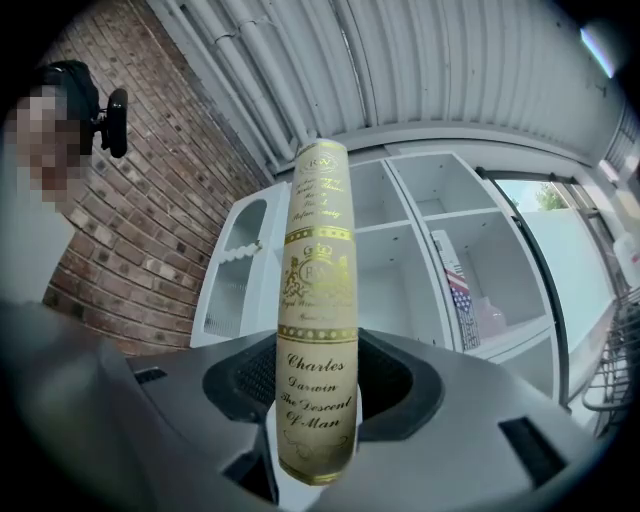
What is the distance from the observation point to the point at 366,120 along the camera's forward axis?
1.126 m

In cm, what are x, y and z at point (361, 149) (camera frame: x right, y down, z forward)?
(39.3, -99.6, 124.3)

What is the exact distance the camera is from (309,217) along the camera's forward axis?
0.097 meters

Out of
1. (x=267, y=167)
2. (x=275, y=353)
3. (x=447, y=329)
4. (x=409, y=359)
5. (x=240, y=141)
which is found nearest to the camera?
(x=409, y=359)

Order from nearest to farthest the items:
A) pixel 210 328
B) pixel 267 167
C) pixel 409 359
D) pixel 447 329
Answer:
1. pixel 409 359
2. pixel 447 329
3. pixel 210 328
4. pixel 267 167

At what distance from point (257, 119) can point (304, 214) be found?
1420mm

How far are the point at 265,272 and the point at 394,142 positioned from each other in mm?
1555

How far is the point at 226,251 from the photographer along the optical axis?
50.3 centimetres

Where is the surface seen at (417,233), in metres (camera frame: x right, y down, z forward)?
(0.231, -0.049, 0.321)

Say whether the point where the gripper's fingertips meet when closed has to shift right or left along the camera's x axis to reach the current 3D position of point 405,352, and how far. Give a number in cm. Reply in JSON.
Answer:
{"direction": "right", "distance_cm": 5.0}

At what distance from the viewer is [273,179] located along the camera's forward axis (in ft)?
4.336

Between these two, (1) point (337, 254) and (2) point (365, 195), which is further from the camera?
(2) point (365, 195)

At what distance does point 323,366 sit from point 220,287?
54.3 centimetres

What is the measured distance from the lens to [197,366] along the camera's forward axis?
0.045m

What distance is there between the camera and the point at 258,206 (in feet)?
1.987

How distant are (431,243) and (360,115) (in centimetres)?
148.1

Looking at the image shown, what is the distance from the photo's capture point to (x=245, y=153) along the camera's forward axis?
3.132ft

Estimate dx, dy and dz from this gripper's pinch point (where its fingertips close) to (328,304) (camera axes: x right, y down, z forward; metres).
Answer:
(0.012, -0.025, -0.025)

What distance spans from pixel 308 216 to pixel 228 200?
91.6 centimetres

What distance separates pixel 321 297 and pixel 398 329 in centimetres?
50.5

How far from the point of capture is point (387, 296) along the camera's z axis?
1.656 ft

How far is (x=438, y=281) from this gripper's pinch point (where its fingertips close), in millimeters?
294

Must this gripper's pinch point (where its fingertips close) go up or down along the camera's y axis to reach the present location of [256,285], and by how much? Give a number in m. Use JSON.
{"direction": "down", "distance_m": 0.030}

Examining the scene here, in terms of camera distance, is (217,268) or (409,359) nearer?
(409,359)

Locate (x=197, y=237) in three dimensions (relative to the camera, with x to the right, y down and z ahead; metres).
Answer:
(-0.559, -0.076, 0.576)

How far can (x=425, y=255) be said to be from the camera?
29.2cm

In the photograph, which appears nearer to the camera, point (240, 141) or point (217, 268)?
point (217, 268)
